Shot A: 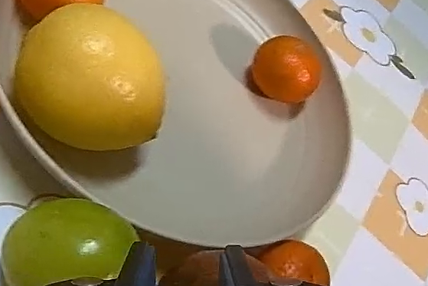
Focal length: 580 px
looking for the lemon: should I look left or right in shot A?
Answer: left
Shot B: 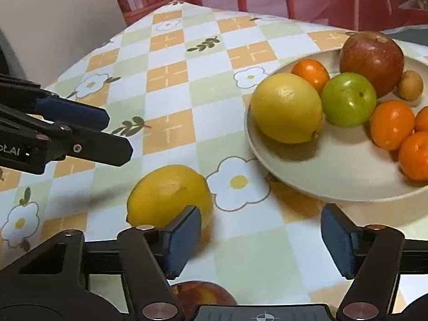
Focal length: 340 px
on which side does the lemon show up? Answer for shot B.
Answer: right
